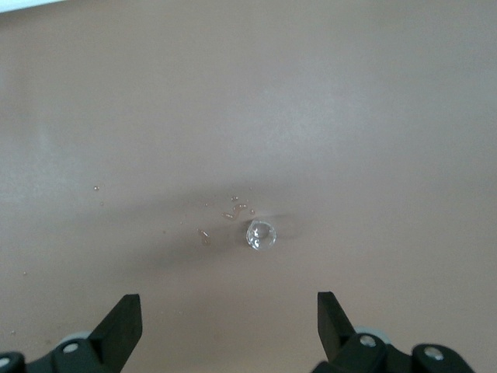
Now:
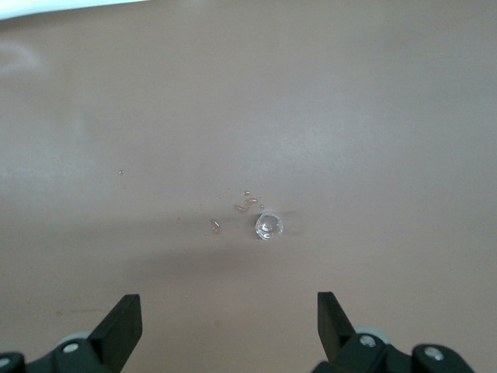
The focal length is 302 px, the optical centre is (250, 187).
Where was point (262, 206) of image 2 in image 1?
[252, 211]
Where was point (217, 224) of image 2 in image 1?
[205, 234]
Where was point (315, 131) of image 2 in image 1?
[303, 125]
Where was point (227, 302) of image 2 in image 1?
[225, 315]
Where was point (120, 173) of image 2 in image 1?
[96, 189]
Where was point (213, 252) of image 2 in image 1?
[204, 264]
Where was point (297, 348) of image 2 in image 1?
[302, 354]
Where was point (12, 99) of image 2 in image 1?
out of view
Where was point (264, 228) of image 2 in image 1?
[256, 234]
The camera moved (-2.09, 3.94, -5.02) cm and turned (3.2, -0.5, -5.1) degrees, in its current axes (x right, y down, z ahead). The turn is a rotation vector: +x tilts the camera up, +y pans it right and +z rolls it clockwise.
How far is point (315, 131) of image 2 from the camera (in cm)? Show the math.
In image 1: (303, 125)
Lens distortion: small
With the camera's turn undone = (303, 125) rotated by (-3.2, 0.5, 5.1) degrees = (310, 147)
Parallax in y = 147 - 131 = 16 px
Pixels from centre = 147 - 187 = -40 px
Depth = (focal length · move down - pixels from centre · move ahead) / parallax = (302 · 3.94 - (-40) · (-5.02)) / 16 = (1189.88 - 200.8) / 16 = 989.08 / 16 = 61.8 cm
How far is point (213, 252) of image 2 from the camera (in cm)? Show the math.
In image 1: (204, 264)
Lens distortion: small
With the camera's turn undone = (204, 264) rotated by (-3.2, 0.5, 5.1) degrees = (198, 278)
Parallax in y = 278 - 252 = 26 px
Pixels from centre = 278 - 187 = 91 px
Depth = (focal length · move down - pixels from centre · move ahead) / parallax = (302 · 3.94 - 91 · (-5.02)) / 26 = (1189.88 - (-456.82)) / 26 = 1646.7 / 26 = 63.3 cm
